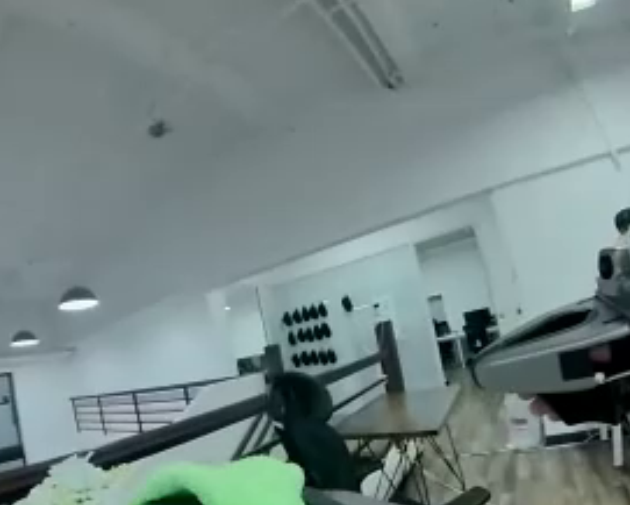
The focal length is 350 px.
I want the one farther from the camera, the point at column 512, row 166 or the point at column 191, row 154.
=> the point at column 191, row 154
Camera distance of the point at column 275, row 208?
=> 3.92 meters
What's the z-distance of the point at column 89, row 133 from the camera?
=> 3.04 meters
